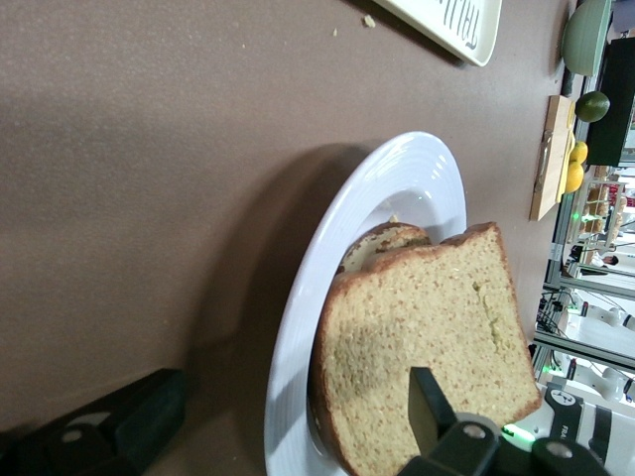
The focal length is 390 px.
After a top-bottom mirror of this image, would the bread at (x=435, y=307) sit in the right or left half? Return JSON.
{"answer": "right"}
If the bread at (x=435, y=307) were moved farther out on its current side of the gripper, which way would it go in the image, right or left? Return JSON.
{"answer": "right"}
